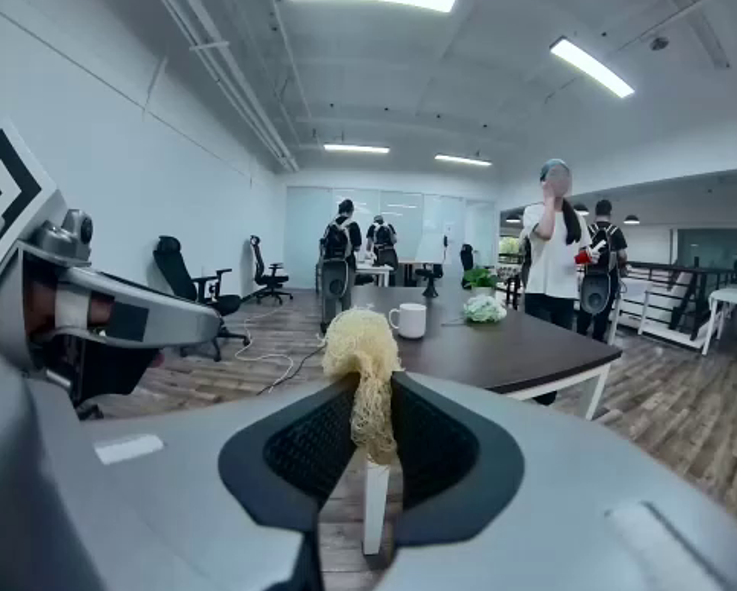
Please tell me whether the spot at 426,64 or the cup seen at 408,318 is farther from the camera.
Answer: The spot at 426,64.
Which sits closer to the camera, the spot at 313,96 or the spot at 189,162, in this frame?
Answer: The spot at 189,162.
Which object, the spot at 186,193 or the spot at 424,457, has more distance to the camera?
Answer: The spot at 186,193.
